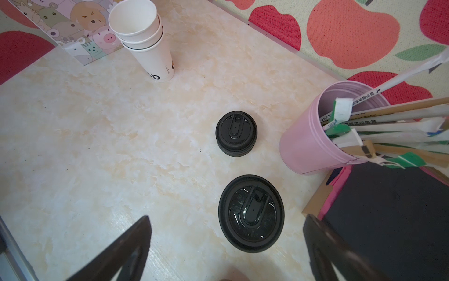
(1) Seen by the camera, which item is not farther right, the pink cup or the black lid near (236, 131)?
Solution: The black lid
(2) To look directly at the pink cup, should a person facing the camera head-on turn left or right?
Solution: Left
